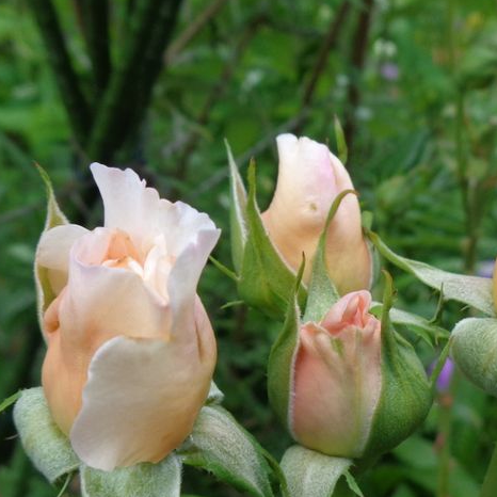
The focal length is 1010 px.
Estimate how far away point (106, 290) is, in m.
0.124
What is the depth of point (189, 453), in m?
0.135
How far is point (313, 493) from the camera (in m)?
0.136
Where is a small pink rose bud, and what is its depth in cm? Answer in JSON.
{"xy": [337, 379], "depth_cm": 13.5}
